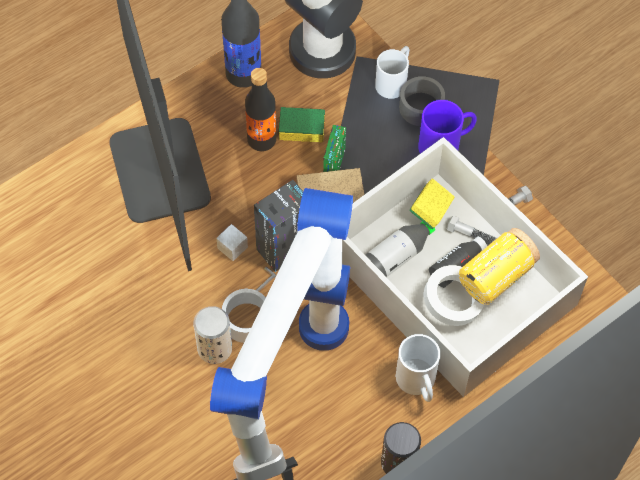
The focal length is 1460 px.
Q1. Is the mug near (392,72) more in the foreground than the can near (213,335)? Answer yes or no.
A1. No

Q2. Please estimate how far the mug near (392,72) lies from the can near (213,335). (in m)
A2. Around 0.76 meters

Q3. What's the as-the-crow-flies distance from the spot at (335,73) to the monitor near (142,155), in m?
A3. Around 0.44 meters

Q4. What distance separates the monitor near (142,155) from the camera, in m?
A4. Around 2.98 meters

